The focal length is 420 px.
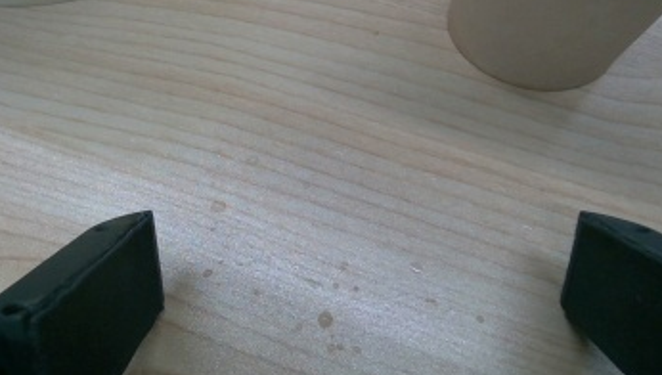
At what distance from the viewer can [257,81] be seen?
0.129m

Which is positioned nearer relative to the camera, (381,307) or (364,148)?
(381,307)

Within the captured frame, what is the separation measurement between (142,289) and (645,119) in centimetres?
14.1

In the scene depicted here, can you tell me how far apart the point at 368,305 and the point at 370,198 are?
0.092ft

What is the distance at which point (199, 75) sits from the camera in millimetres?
129

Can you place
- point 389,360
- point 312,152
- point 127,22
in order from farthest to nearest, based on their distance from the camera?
point 127,22
point 312,152
point 389,360

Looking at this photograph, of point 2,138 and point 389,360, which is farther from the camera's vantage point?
point 2,138

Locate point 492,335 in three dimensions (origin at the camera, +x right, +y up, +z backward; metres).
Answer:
(0.037, -0.034, -0.095)

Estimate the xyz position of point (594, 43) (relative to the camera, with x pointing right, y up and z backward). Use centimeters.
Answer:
(6.8, 3.7, -10.9)

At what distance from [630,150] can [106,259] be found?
0.133m

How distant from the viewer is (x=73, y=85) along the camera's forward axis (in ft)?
0.418

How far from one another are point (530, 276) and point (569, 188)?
1.13 inches

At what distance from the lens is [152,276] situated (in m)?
0.080

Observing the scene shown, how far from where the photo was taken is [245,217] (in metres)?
0.108

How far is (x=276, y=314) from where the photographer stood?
0.096m

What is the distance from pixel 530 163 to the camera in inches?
4.56

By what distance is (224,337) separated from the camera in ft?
0.308
